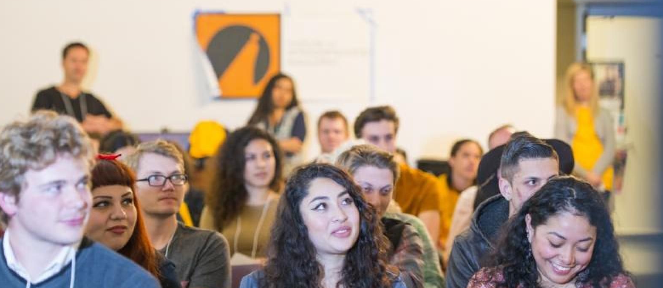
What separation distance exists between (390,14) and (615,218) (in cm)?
533

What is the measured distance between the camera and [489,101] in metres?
7.59

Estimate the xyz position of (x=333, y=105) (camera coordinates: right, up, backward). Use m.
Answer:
(0.01, 0.29, -7.56)

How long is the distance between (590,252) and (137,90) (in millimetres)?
5344

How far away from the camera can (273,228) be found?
2.91m

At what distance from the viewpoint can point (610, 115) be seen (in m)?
6.57

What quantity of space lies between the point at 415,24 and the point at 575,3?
2055mm

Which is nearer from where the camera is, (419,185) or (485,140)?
(419,185)

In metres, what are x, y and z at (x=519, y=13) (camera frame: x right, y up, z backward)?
(1.38, 0.96, -7.51)

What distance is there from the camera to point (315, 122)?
7.59m

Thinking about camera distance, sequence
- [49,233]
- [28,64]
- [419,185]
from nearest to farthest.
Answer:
[49,233] < [419,185] < [28,64]

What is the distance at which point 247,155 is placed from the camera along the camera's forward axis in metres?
4.51

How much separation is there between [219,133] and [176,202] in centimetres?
330

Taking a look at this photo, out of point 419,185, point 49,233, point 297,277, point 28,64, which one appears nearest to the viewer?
point 49,233

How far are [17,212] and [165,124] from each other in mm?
5544

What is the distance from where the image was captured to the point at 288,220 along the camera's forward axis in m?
2.88

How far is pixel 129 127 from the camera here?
296 inches

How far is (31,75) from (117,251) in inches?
200

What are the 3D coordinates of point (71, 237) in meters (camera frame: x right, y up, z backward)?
(-0.52, -0.19, -2.02)

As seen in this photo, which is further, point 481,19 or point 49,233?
point 481,19

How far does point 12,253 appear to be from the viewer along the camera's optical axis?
6.82 ft

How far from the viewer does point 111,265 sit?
2.10 metres

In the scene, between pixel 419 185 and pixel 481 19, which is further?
pixel 481 19
